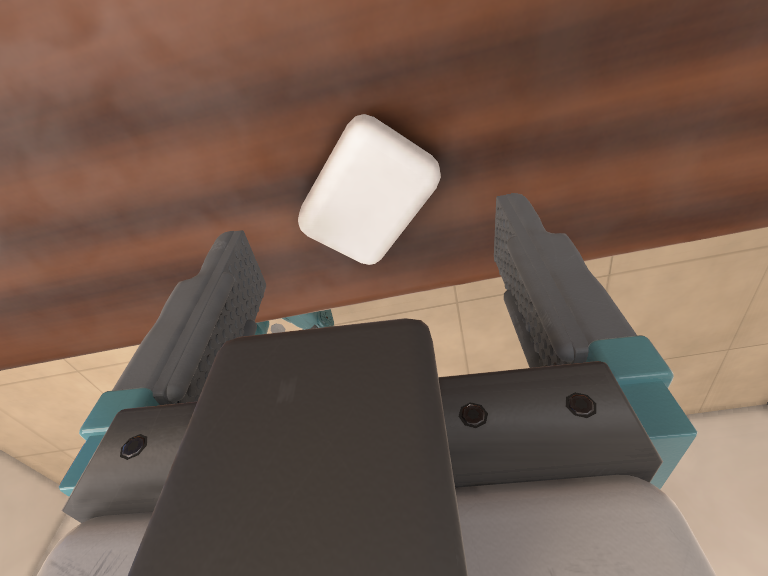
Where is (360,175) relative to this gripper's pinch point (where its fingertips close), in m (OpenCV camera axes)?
(-0.005, -0.028, 0.005)

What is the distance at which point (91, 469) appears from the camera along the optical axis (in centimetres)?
7.0

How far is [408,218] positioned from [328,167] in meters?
0.04

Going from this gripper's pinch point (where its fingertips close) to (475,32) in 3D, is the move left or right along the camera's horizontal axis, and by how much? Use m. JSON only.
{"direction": "right", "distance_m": 0.039}

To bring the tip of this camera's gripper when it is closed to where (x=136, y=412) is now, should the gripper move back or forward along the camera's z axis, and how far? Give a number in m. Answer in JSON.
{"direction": "back", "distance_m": 0.079}

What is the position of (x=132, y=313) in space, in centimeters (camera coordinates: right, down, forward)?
(-15.1, 1.5, 23.8)

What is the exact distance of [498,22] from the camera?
148 millimetres

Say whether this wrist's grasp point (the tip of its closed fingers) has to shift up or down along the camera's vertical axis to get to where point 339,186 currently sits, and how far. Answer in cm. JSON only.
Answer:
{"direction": "up", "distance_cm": 2.4}

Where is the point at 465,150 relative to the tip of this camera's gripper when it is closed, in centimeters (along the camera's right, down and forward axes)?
(4.1, -4.4, 2.1)

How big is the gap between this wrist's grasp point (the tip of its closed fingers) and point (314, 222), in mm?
34

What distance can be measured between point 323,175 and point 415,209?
1.64 inches

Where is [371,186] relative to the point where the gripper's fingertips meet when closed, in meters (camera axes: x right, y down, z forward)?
(-0.001, -0.025, 0.008)

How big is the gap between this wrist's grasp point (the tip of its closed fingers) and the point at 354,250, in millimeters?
29

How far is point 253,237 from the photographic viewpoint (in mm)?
206

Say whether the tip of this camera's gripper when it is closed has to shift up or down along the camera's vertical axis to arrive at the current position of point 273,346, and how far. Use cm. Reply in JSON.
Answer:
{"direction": "down", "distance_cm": 2.6}

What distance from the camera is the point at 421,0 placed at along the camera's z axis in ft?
0.47

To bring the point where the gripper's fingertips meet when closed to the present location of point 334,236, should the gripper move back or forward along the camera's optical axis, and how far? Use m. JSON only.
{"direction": "forward", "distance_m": 0.023}

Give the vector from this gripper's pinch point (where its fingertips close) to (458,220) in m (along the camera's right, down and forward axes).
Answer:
(0.042, -0.017, 0.044)

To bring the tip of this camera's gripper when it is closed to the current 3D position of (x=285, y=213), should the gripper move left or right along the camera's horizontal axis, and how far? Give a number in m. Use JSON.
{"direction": "left", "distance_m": 0.044}

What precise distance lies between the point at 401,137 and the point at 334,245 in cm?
5.6
